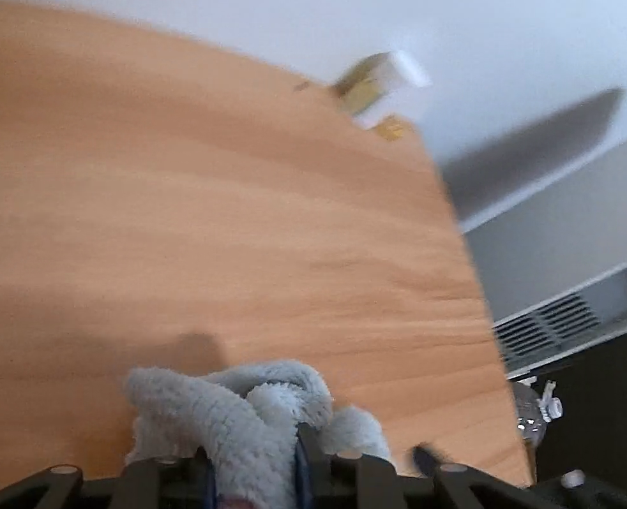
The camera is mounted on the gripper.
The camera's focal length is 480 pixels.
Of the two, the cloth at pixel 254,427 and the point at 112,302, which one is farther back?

the point at 112,302

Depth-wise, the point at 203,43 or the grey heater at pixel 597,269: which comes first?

the point at 203,43

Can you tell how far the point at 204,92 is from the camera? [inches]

11.7 in

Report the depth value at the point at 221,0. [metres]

0.295 m

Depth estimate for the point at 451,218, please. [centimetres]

44.6 cm

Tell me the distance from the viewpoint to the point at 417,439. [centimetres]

28.2 cm

